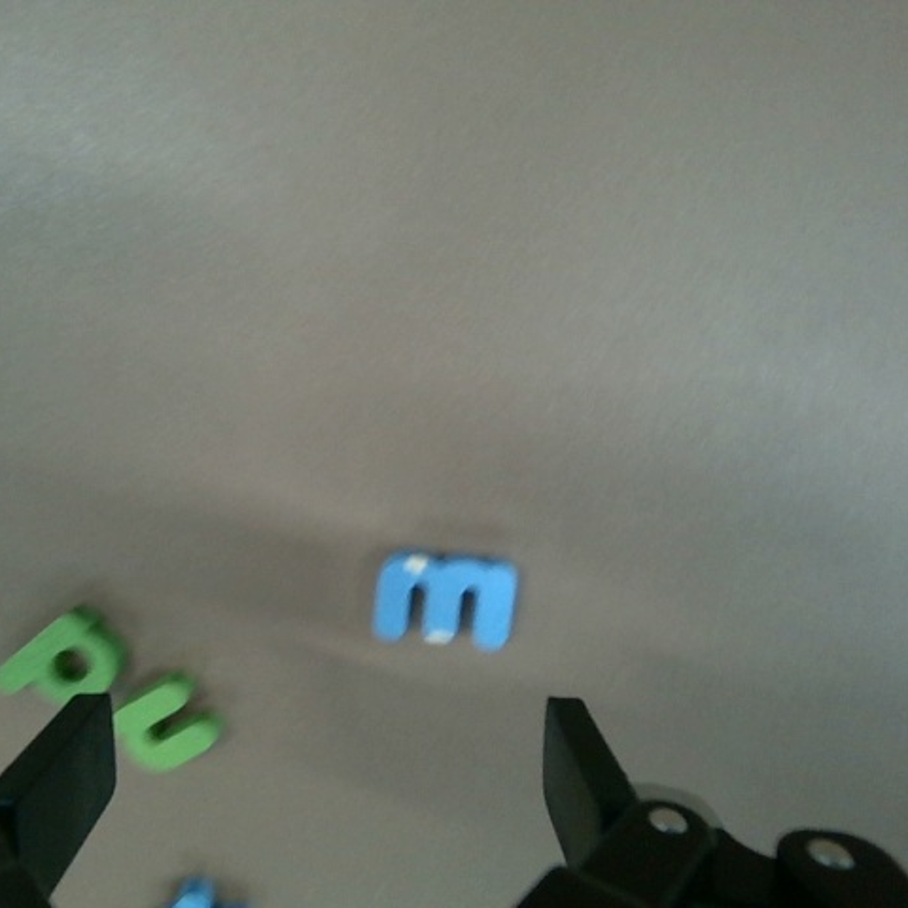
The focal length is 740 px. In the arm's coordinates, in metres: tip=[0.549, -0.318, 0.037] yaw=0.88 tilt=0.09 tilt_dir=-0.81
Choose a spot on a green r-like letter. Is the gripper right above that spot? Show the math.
Green r-like letter: pixel (76, 657)
Where the gripper would land: (340, 651)
Error right in the image: about -0.077 m
Error up in the image: about -0.001 m
Image right, in the arm's axes = (cos(yaw), sin(yaw)) = (cos(0.88), sin(0.88)) = (0.637, 0.771)
Image up, in the arm's axes = (-sin(yaw), cos(yaw)) = (-0.771, 0.637)
Move = error right * image right + error up * image up = -0.077 * (0.637, 0.771) + (-0.001) * (-0.771, 0.637) = (-0.048, -0.060) m
Target = tip + move = (0.549, -0.318) + (-0.048, -0.060) = (0.501, -0.378) m
Distance to move = sqrt((-0.048)^2 + (-0.060)^2) = 0.077 m
Lined up (within 0.02 m)? 0.077 >= 0.02, so no
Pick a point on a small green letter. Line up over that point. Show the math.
Small green letter: pixel (156, 742)
Where the gripper would land: (340, 651)
Error right in the image: about -0.053 m
Error up in the image: about -0.023 m
Image right, in the arm's axes = (cos(yaw), sin(yaw)) = (cos(0.88), sin(0.88)) = (0.637, 0.771)
Image up, in the arm's axes = (-sin(yaw), cos(yaw)) = (-0.771, 0.637)
Move = error right * image right + error up * image up = -0.053 * (0.637, 0.771) + (-0.023) * (-0.771, 0.637) = (-0.016, -0.056) m
Target = tip + move = (0.549, -0.318) + (-0.016, -0.056) = (0.533, -0.374) m
Distance to move = sqrt((-0.016)^2 + (-0.056)^2) = 0.058 m
Lined up before the move (within 0.02 m)? 0.058 >= 0.02, so no
